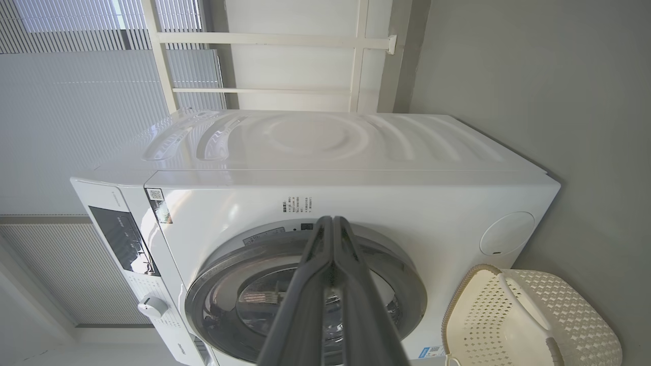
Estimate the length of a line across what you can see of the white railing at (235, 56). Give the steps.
Real size ≈ 81.6 cm
Endpoints: (154, 56), (362, 56)
Apparent size = 362 - 154 = 208 px
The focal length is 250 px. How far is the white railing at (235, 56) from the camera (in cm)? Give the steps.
Distance = focal length * real size / apparent size = 250 * 81.6 / 208 = 98.1 cm
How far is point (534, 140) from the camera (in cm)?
46.3
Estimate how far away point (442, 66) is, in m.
0.79
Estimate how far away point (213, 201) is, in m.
0.37
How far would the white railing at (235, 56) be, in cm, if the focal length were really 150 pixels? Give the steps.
Distance = focal length * real size / apparent size = 150 * 81.6 / 208 = 58.8 cm
